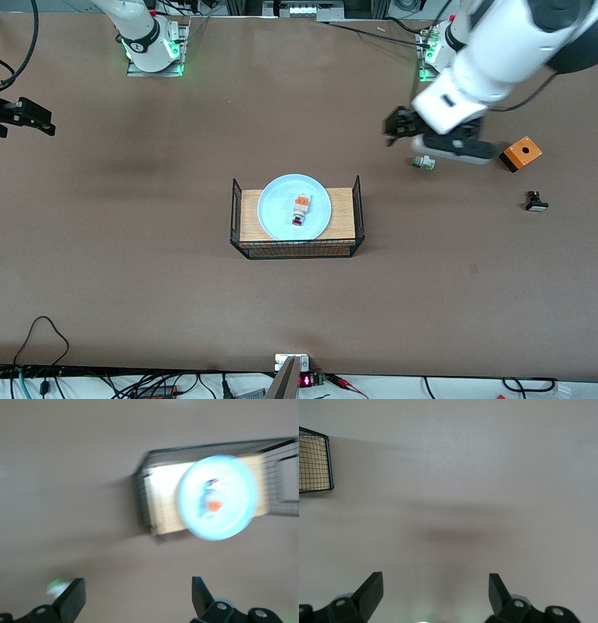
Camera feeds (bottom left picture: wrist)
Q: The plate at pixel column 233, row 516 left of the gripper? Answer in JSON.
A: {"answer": false}
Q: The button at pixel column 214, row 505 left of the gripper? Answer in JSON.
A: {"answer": false}
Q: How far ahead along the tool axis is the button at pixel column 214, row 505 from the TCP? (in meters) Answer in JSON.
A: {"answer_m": 0.246}
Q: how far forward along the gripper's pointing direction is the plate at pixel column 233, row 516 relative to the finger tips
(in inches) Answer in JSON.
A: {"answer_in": 10.1}
